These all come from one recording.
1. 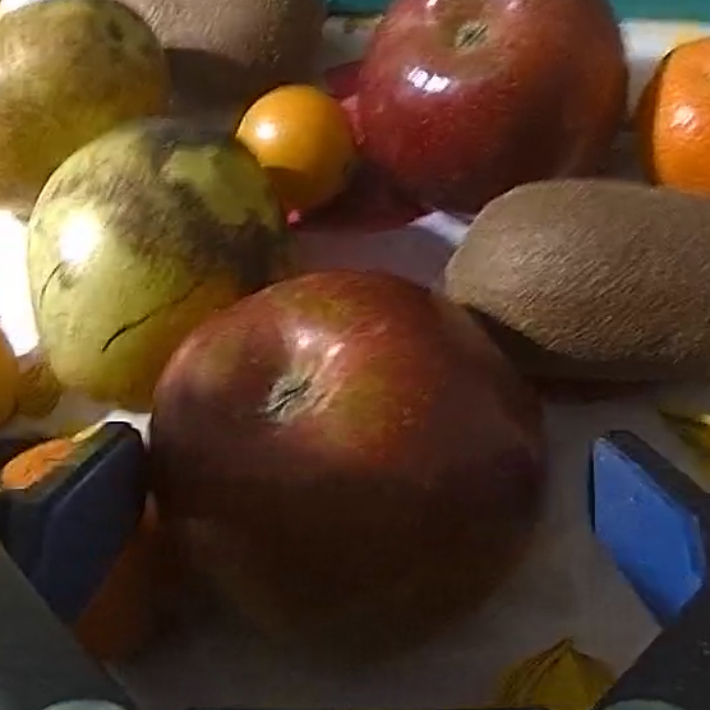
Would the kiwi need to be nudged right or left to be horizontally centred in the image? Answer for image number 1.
left
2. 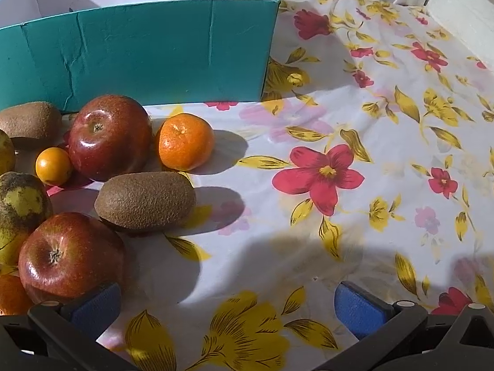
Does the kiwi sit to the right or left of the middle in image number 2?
left
